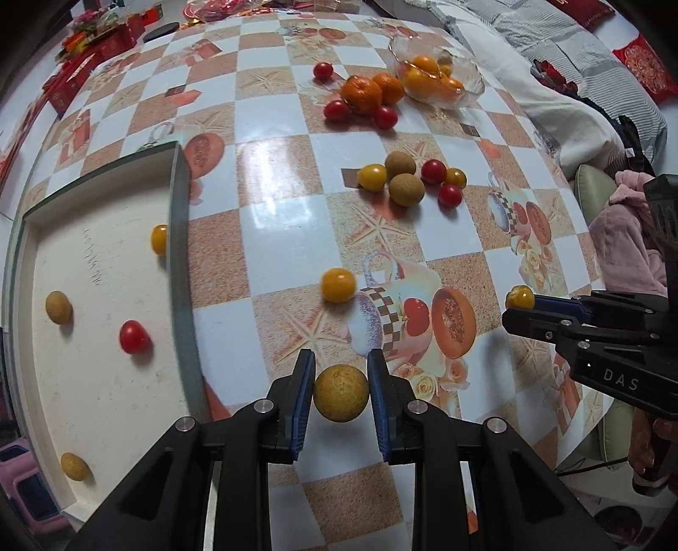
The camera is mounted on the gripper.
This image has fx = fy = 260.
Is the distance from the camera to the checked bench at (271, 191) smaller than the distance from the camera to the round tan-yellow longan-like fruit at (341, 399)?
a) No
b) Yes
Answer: a
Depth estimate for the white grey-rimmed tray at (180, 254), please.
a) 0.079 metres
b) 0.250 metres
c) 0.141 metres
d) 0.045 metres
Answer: c
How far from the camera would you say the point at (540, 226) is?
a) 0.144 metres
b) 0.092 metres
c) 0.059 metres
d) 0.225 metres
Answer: d
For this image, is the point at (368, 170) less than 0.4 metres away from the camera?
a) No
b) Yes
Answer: b
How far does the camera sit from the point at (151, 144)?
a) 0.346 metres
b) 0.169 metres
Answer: b
